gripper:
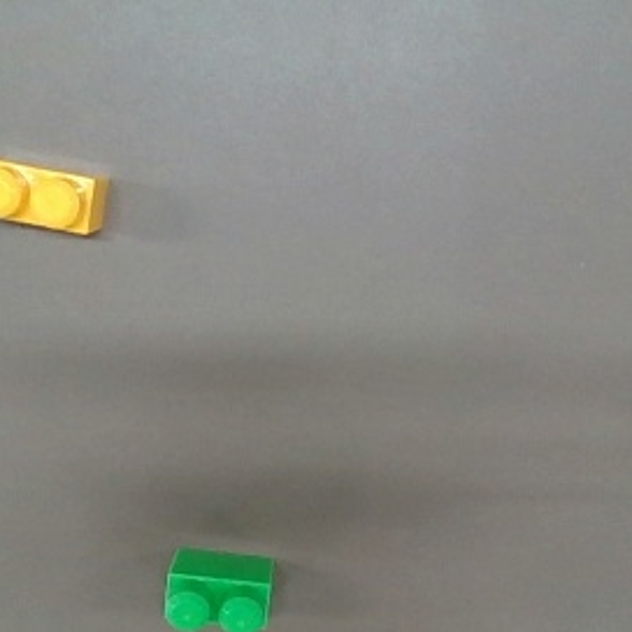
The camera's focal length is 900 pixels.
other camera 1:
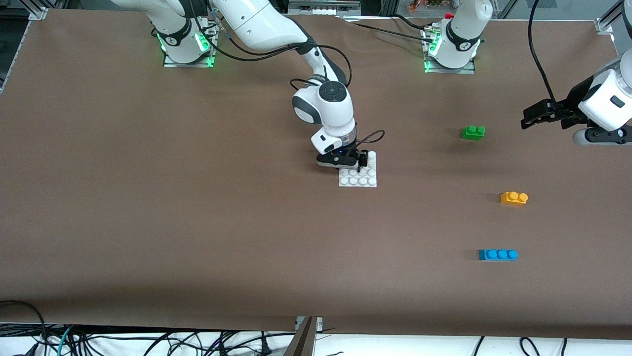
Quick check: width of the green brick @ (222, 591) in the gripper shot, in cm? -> The width of the green brick @ (222, 591) in the gripper shot is 4.6 cm.
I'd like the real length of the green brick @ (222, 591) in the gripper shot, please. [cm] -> The overall length of the green brick @ (222, 591) in the gripper shot works out to 6.5 cm.
